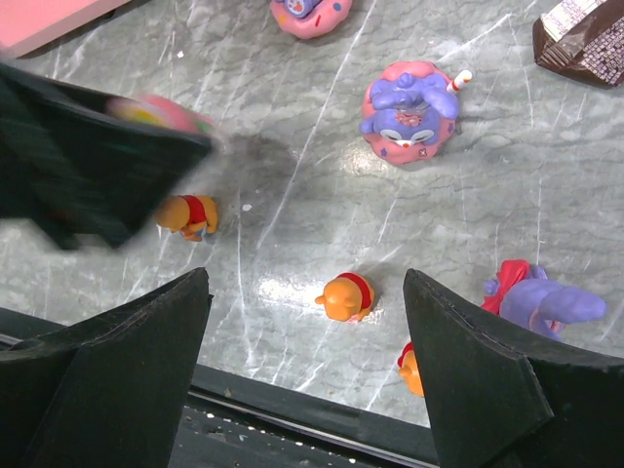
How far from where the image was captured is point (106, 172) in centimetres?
16.9

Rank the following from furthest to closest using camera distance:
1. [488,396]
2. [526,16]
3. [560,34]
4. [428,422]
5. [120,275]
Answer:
[120,275] → [428,422] → [526,16] → [560,34] → [488,396]

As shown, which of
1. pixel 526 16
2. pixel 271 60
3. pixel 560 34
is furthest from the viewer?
pixel 271 60

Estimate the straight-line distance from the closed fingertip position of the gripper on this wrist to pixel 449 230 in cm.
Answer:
13.1

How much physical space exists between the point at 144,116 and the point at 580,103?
24.6 centimetres

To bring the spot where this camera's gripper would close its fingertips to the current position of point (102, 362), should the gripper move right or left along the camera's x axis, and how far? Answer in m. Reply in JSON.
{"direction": "left", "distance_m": 0.039}

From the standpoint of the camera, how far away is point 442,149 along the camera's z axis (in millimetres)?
244

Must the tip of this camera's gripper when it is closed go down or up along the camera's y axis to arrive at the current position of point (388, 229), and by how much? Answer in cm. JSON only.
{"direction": "up", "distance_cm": 2.0}

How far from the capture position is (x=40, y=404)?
0.06 metres

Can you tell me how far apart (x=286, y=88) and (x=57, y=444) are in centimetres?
26.0

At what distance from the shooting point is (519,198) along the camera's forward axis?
0.23 meters

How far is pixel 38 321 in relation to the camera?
0.40m

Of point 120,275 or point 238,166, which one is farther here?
point 120,275

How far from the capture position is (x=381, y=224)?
0.26 meters

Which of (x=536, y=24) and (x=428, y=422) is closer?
(x=536, y=24)

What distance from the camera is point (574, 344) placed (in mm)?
221

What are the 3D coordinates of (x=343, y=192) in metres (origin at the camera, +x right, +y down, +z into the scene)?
(0.017, -0.028, 0.269)

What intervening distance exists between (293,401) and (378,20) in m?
0.28

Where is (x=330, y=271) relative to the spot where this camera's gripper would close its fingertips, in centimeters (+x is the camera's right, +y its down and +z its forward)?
(1.3, 1.0, 12.5)

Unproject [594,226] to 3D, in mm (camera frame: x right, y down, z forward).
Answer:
(157, -3, 216)

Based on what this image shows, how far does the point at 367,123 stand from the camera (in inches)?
8.64

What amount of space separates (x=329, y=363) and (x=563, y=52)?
240 millimetres

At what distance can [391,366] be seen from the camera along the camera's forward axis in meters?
0.26

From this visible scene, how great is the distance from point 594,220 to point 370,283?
137mm

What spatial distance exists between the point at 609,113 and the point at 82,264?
0.43 m

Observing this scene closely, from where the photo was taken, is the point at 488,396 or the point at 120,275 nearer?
the point at 488,396

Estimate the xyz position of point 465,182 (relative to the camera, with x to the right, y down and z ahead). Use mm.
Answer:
(92, -31, 240)
